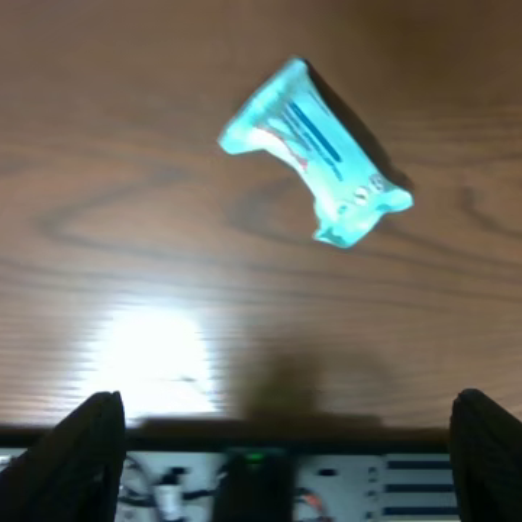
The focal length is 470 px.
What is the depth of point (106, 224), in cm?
33.9
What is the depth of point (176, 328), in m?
0.354
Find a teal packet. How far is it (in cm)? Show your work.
Position in the image: (316, 150)
Edge pixels: (253, 94), (379, 220)
Apparent span = √((379 - 253)² + (220 - 94)²) = 178 px
Actual span ≈ 12.0 cm
Depth = focal length · actual span / apparent span = 470 · 12.0 / 178 = 31.7 cm
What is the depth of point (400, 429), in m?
0.380
